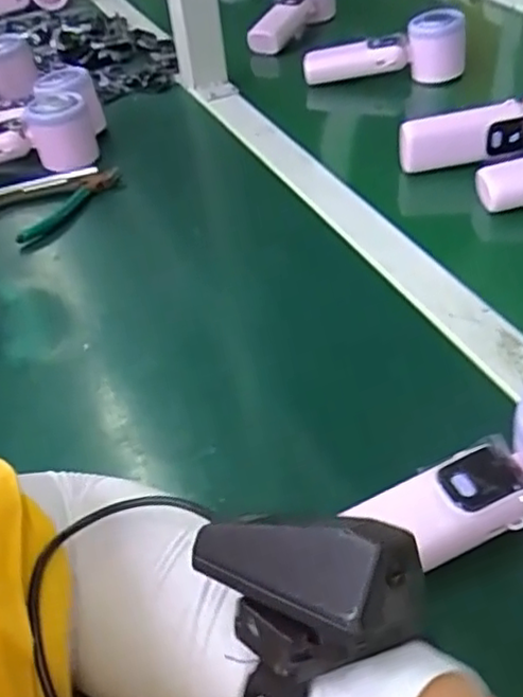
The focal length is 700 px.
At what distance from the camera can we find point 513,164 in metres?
0.572

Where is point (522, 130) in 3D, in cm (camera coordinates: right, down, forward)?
(22.2, -18.3, 61.5)

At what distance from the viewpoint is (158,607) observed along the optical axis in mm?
250

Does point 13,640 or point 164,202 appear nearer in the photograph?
point 13,640

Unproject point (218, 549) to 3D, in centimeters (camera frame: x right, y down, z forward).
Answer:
(-1.4, 6.3, 21.5)

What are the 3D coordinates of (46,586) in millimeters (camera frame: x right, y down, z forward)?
(-77, 85, 244)

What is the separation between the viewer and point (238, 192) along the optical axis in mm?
657

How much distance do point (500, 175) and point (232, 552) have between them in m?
0.457

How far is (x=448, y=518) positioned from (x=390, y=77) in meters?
0.611

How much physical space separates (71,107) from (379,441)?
1.436ft

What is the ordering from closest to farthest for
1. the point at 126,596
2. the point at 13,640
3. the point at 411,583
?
the point at 411,583 < the point at 13,640 < the point at 126,596

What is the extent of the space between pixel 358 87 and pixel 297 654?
735mm

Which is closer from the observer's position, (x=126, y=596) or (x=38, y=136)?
(x=126, y=596)

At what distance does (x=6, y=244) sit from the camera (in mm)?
613

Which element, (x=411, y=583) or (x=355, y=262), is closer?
(x=411, y=583)

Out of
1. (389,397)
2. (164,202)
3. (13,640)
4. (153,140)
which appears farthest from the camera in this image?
(153,140)

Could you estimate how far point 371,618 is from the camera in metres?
0.175

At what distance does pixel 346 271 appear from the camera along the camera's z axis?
527 millimetres

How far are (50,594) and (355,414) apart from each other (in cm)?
31.7

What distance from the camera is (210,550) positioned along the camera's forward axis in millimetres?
217

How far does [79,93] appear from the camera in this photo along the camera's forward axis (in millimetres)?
698

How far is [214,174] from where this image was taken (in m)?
0.690

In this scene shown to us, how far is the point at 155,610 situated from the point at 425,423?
288 mm
